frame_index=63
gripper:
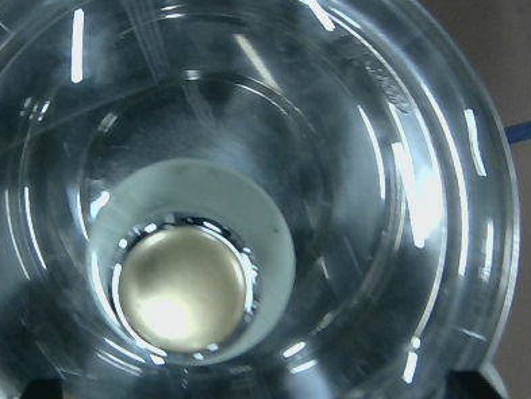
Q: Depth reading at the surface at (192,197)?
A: Close to 19.5 cm.
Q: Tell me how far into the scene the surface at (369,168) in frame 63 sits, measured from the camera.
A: It's about 29.6 cm away.
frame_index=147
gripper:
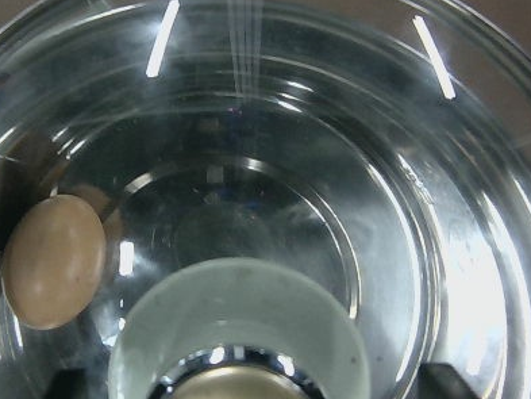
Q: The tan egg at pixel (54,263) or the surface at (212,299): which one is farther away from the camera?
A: The tan egg at pixel (54,263) is further.
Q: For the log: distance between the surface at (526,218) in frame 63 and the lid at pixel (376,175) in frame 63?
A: The distance is about 13.7 cm.
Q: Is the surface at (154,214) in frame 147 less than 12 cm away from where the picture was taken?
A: no
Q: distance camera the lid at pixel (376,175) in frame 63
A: 29.5 cm from the camera.
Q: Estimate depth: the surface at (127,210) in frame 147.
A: It's 28.3 cm away.
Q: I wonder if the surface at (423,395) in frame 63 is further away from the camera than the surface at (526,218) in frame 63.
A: no
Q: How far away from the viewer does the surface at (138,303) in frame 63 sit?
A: It's about 18.2 cm away.
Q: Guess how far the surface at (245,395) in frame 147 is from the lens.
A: Somewhere near 15.6 cm.
